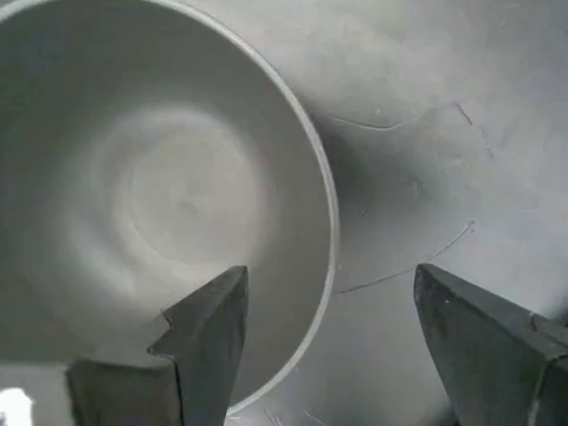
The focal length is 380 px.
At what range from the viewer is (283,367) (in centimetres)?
14.0

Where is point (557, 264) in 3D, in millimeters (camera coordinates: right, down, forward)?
(135, 25, 185)

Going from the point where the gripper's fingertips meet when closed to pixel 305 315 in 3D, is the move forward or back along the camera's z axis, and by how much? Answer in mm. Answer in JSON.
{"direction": "forward", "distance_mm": 37}

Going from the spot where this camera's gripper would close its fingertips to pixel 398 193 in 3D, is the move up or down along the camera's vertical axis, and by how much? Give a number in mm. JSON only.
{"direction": "up", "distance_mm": 29}

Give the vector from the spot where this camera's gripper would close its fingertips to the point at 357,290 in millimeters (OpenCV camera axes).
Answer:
(25, 21, 92)

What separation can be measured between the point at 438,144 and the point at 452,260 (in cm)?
5.9

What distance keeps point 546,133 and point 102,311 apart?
0.225 meters

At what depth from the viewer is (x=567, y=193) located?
0.584 ft

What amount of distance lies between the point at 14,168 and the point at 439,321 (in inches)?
6.58

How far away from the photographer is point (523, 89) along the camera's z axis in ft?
0.564

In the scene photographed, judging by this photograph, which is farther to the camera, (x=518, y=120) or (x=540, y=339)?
(x=518, y=120)

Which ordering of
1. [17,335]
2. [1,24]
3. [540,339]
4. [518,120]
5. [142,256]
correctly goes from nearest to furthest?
[540,339] < [1,24] < [17,335] < [518,120] < [142,256]

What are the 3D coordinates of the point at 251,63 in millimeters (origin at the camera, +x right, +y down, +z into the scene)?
(-10, -48, 124)

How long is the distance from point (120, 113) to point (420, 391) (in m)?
0.209

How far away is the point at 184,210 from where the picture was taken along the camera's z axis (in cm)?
20.3

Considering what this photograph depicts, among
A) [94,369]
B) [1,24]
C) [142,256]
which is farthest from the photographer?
[142,256]

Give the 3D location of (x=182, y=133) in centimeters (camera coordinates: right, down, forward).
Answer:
(-5.1, -4.0, 19.6)

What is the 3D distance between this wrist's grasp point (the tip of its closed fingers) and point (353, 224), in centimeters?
8.9

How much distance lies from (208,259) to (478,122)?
0.151 metres

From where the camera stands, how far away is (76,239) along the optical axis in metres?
0.187

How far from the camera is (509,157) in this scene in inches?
7.03

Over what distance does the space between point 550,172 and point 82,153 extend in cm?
22.0

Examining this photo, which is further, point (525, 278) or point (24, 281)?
point (525, 278)

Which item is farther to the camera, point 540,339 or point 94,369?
point 540,339

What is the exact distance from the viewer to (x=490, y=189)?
0.599 ft

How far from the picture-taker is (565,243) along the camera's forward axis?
0.182 metres

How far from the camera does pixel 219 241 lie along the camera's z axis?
0.204 metres
